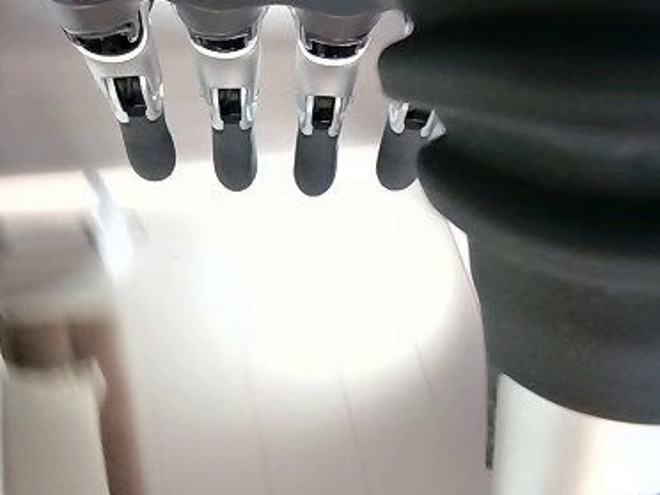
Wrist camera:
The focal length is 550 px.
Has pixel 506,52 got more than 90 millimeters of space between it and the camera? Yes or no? No.
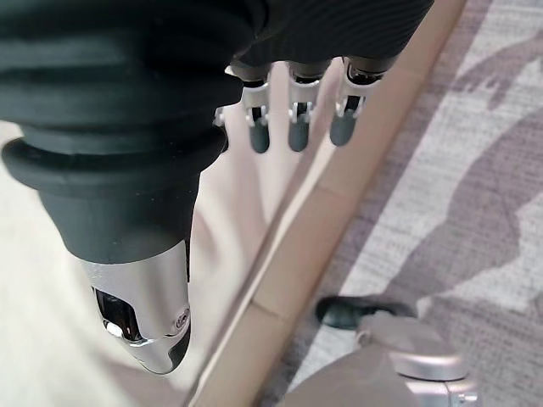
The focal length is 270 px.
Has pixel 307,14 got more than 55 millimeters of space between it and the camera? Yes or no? Yes.
